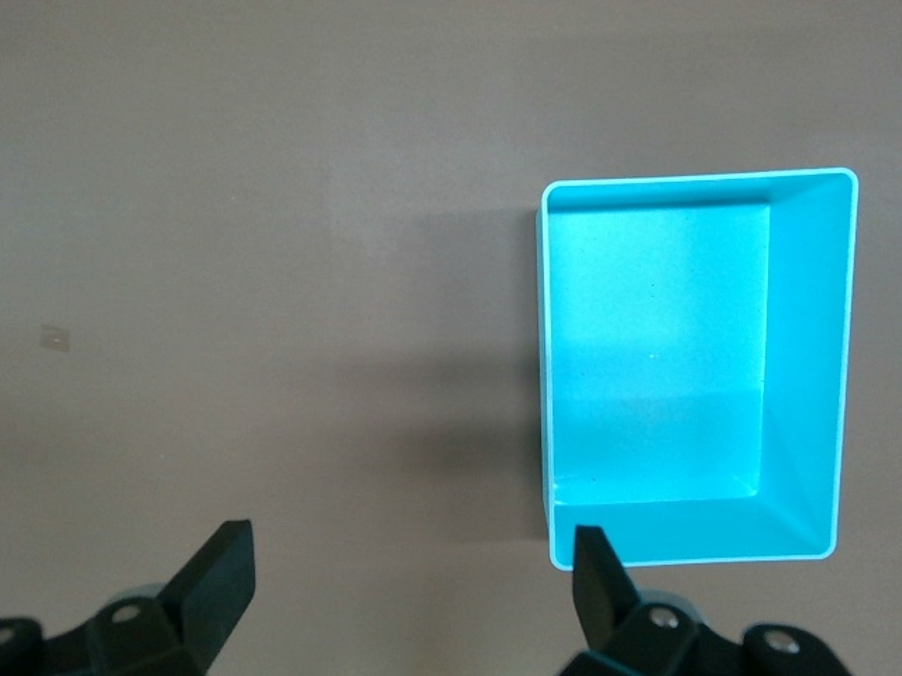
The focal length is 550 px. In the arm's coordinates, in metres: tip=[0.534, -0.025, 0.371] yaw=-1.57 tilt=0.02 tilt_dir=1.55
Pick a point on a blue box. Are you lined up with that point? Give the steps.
Blue box: at (696, 292)
Going straight down, the gripper lands at: (447, 357)
Error right in the picture: about 0.239 m
Error up in the picture: about 0.062 m
Picture right, in the arm's axes = (cos(yaw), sin(yaw)) = (cos(-1.57), sin(-1.57)) = (0.001, -1.000)
Picture up, in the arm's axes = (-sin(yaw), cos(yaw)) = (1.000, 0.001)
Move = error right * picture right + error up * picture up = 0.239 * (0.001, -1.000) + 0.062 * (1.000, 0.001) = (0.062, -0.239) m
New position = tip + move = (0.534, -0.025) + (0.062, -0.239) = (0.596, -0.264) m
Distance to move = sqrt(0.062^2 + (-0.239)^2) = 0.247 m
Lined up (within 0.02 m)? 0.247 >= 0.02, so no
